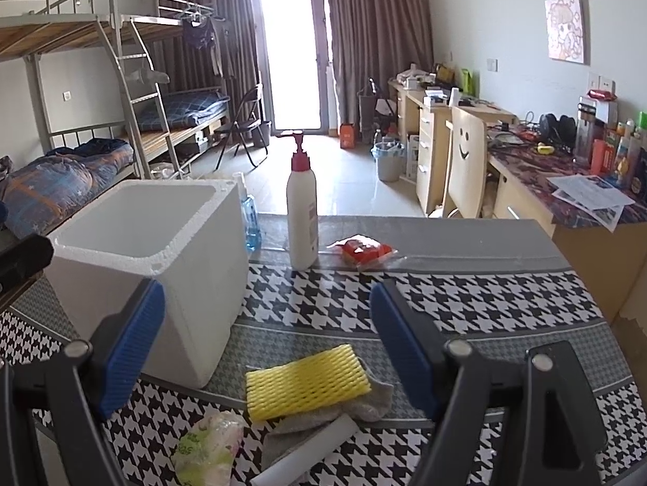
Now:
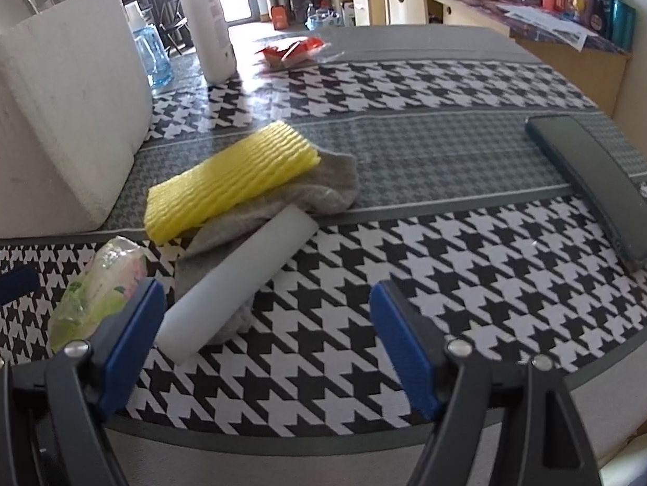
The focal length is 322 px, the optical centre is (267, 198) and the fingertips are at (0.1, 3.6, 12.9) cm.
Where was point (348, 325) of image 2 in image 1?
out of view
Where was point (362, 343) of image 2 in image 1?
out of view
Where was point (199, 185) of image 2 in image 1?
[289, 389]
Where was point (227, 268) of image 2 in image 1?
[301, 452]
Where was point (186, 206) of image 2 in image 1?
[280, 405]
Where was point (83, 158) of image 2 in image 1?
[202, 340]
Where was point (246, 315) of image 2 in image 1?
[306, 475]
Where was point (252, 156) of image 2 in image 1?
[327, 375]
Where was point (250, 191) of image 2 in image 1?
[323, 403]
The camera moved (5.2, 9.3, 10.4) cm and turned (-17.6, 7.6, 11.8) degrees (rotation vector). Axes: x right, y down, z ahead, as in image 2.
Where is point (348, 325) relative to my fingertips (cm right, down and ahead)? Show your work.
Same point in image 1: out of view, so can't triangulate
Depth ≈ 14.0 cm
Right of the camera ≈ 3.8 cm
Down from the camera ≈ 6.0 cm
From the fingertips = (right, down, depth) - fingertips = (3.8, 6.0, 14.0) - (0.1, 3.6, 12.9) = (3.7, 2.4, 1.1) cm
Between the fingers? no
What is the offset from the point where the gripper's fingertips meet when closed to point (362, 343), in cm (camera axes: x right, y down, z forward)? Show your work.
Same point in image 1: out of view, so can't triangulate
Depth ≈ 13.2 cm
Right of the camera ≈ 4.4 cm
Down from the camera ≈ 6.6 cm
From the fingertips = (right, down, depth) - fingertips = (4.4, 6.6, 13.2) - (0.1, 3.6, 12.9) = (4.3, 3.0, 0.3) cm
Between the fingers? no
